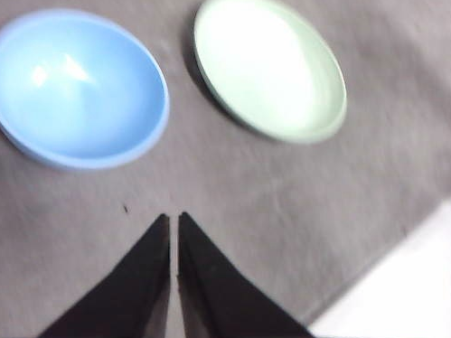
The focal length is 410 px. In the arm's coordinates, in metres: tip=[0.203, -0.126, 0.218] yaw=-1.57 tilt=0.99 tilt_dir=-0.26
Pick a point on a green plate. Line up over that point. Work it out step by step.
Green plate: at (267, 65)
Spot straight below the gripper: (69, 323)
Gap right in the picture ~ 0.194 m
Gap up in the picture ~ 0.287 m
Picture right, in the arm's axes = (cos(yaw), sin(yaw)) = (cos(-1.57), sin(-1.57)) = (0.001, -1.000)
Picture up, in the arm's axes = (-sin(yaw), cos(yaw)) = (1.000, 0.001)
Move = gap right * picture right + gap up * picture up = 0.194 * (0.001, -1.000) + 0.287 * (1.000, 0.001) = (0.287, -0.194) m
Goal = tip + move = (0.203, -0.126) + (0.287, -0.194) = (0.490, -0.320) m
Length of the move = sqrt(0.287**2 + (-0.194)**2) = 0.346 m
Already lined up (within 0.02 m)? 0.346 >= 0.02, so no
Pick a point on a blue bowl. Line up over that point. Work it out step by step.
Blue bowl: at (76, 90)
Spot straight below the gripper: (69, 323)
Gap right in the picture ~ -0.022 m
Gap up in the picture ~ 0.182 m
Picture right, in the arm's axes = (cos(yaw), sin(yaw)) = (cos(-1.57), sin(-1.57)) = (0.001, -1.000)
Picture up, in the arm's axes = (-sin(yaw), cos(yaw)) = (1.000, 0.001)
Move = gap right * picture right + gap up * picture up = -0.022 * (0.001, -1.000) + 0.182 * (1.000, 0.001) = (0.182, 0.022) m
Goal = tip + move = (0.203, -0.126) + (0.182, 0.022) = (0.385, -0.104) m
Length of the move = sqrt(0.182**2 + 0.022**2) = 0.183 m
Already lined up (within 0.02 m)? 0.183 >= 0.02, so no
